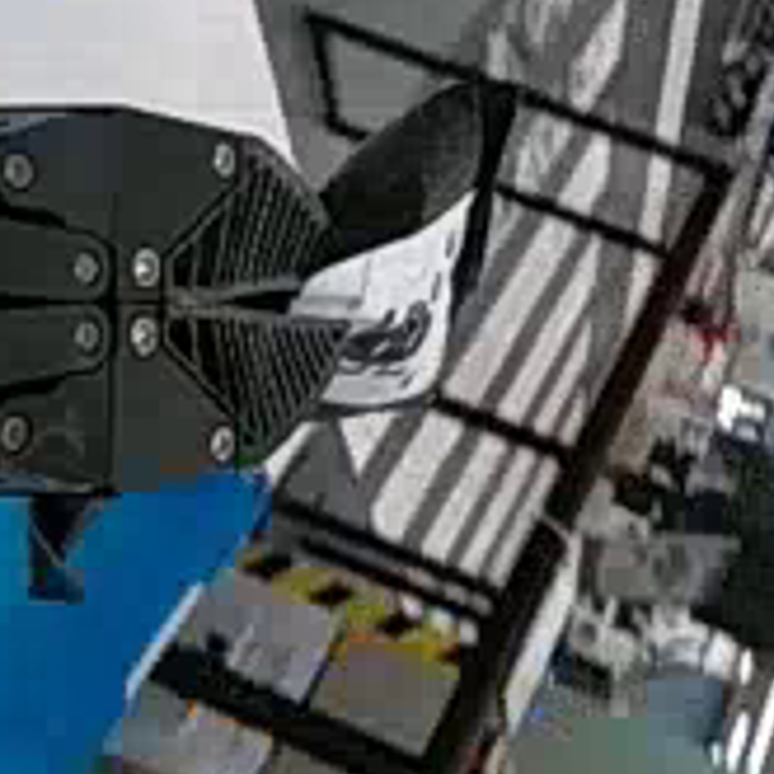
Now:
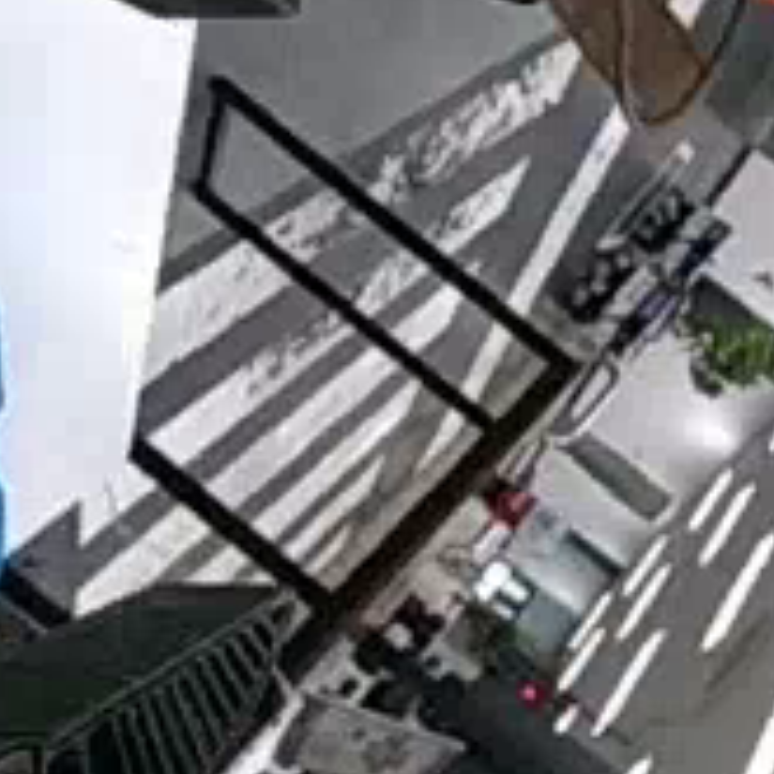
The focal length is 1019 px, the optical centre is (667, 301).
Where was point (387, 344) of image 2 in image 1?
[557, 212]
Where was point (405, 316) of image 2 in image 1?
[566, 181]
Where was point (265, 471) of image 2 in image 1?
[491, 362]
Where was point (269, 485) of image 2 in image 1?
[500, 373]
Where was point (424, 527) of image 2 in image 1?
[636, 360]
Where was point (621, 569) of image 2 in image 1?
out of view
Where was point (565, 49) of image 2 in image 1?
out of view
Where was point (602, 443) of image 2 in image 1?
out of view
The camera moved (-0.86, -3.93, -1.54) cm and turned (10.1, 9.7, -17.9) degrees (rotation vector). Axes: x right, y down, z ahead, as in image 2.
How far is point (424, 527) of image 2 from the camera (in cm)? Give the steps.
Match in image 1: (636, 360)
Lens distortion: small
Corrected for the turn = (636, 360) rotated by (-10.1, -9.7, 17.9) degrees = (414, 504)
Disparity in y = 504 - 527 = -23 px
Pixels from centre = 504 - 301 = 203 px
Depth = (focal length × move down - pixels from centre × move ahead) / disparity = (1019 × (-3.93) - 203 × (-1.54)) / (-23) = (-4004.67 - (-312.62)) / (-23) = -3692.05 / (-23) = 160.5 cm
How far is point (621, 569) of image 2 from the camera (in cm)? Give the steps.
Match in image 1: out of view, so can't triangulate
Depth by eye ≈ 973.5 cm
